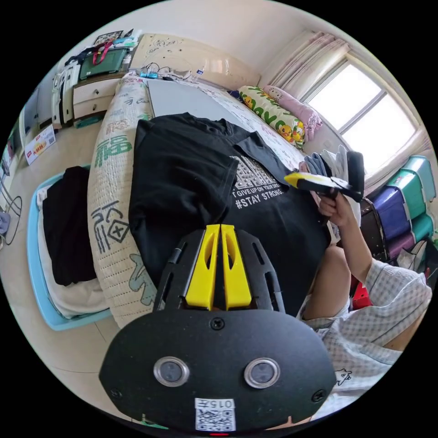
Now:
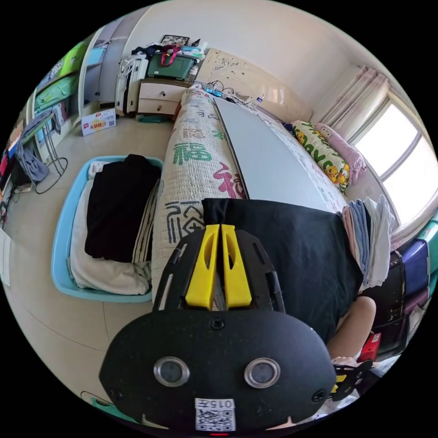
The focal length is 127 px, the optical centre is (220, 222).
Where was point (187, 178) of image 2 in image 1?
[105, 179]
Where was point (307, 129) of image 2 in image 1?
[255, 93]
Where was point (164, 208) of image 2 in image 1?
[91, 218]
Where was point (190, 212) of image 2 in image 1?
[111, 215]
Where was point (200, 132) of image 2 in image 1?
[123, 123]
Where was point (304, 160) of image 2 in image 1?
[251, 123]
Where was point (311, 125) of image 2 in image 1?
[259, 88]
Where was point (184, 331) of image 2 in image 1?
on the gripper
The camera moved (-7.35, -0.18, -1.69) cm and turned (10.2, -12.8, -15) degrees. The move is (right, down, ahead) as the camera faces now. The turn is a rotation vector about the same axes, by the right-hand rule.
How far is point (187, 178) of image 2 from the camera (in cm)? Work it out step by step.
In image 1: (105, 179)
Lens distortion: too large to triangulate
Estimated depth ~ 23.4 cm
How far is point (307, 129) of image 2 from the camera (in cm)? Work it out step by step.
In image 1: (255, 93)
Lens distortion: too large to triangulate
Estimated depth ~ 110.8 cm
